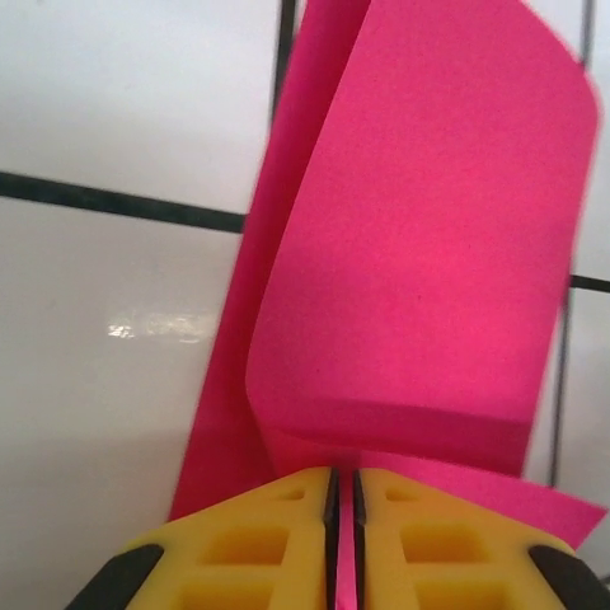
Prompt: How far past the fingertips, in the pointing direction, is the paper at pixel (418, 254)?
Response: 0.043 m forward.

